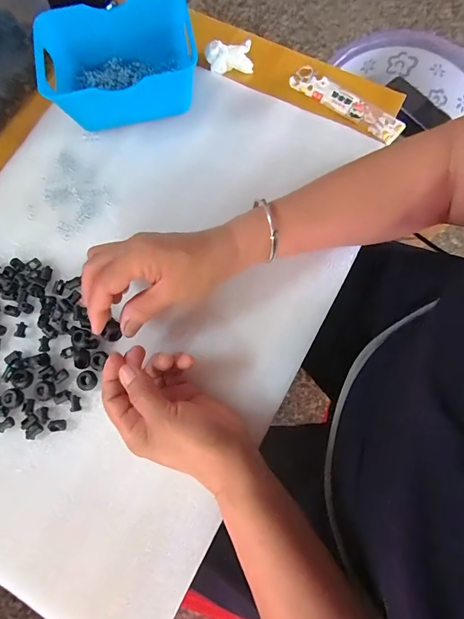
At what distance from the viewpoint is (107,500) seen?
0.33 meters

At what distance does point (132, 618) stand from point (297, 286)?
0.30 meters

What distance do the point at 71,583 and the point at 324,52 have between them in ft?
4.00

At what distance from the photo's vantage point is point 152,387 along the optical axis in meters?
0.30

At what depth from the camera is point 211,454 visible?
28.0 cm

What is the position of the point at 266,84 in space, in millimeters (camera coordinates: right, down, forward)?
(40, -261, 436)

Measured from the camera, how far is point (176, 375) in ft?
1.10

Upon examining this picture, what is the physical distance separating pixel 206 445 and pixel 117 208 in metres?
0.25

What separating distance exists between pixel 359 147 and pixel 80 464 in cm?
41.5

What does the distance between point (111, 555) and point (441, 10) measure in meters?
1.36

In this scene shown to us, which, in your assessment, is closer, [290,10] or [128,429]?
[128,429]

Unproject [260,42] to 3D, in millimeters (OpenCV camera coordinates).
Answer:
(33, -311, 438)

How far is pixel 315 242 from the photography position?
1.114 feet

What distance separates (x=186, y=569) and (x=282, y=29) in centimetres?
118.9

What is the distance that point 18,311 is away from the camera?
370 mm

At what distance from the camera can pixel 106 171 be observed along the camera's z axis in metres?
0.40

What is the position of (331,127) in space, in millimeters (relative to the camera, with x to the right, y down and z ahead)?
(106, -194, 403)

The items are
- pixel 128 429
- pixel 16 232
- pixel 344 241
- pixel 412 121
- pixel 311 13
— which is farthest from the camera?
pixel 311 13

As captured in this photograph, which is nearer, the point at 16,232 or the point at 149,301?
the point at 149,301

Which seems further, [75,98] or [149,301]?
[75,98]

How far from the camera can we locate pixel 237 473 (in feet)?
0.92

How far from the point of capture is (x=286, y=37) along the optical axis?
101.7 cm

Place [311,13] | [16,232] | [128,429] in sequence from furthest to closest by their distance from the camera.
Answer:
[311,13]
[16,232]
[128,429]
